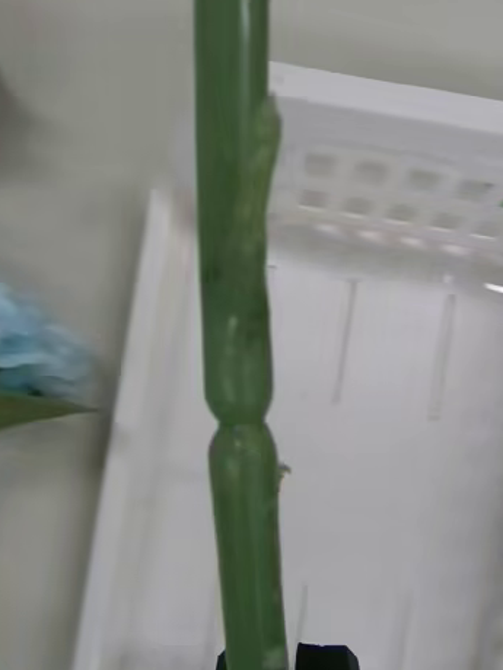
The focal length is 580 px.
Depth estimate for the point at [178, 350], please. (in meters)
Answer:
0.338 m from the camera.
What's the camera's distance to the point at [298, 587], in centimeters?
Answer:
Somewhere near 32.1 cm.
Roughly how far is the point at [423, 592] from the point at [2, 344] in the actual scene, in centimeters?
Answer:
Roughly 26.7 cm.
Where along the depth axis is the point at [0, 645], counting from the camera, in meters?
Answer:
I'd say 0.333 m.
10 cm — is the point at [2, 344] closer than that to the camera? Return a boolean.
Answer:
false
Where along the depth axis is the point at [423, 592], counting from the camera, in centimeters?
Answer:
The depth is 31.7 cm.
